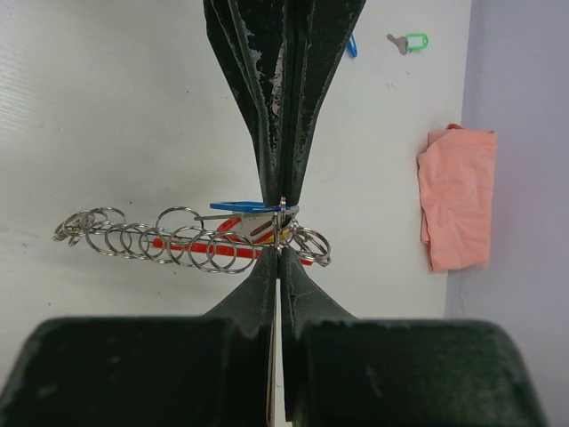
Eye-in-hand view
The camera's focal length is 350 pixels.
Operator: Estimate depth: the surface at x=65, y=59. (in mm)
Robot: about 238 millimetres
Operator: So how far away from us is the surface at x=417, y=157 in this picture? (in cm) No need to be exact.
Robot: about 55 centimetres
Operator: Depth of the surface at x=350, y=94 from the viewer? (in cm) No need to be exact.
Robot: about 44 centimetres
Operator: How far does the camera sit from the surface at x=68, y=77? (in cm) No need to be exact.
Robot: about 24 centimetres
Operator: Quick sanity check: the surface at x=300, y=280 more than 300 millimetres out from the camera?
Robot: no
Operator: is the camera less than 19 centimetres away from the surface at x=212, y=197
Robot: no
